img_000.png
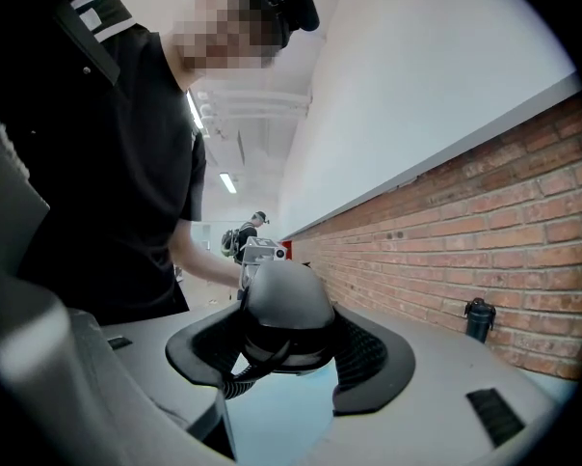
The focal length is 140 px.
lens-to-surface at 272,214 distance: 4.78 m
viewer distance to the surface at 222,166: 2.84 m
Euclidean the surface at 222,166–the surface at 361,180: 3.07 m
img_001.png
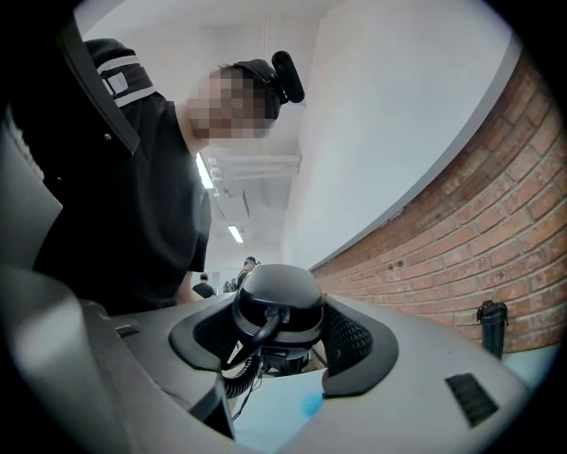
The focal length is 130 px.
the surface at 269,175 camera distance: 1.95 m
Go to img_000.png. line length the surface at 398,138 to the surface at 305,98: 1.47 m
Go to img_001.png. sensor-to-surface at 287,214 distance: 3.19 m
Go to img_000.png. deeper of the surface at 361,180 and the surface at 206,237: the surface at 206,237
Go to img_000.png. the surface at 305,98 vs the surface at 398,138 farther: the surface at 305,98
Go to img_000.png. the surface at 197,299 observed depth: 2.67 m
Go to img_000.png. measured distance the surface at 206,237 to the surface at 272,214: 2.26 m
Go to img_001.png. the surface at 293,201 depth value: 2.39 m
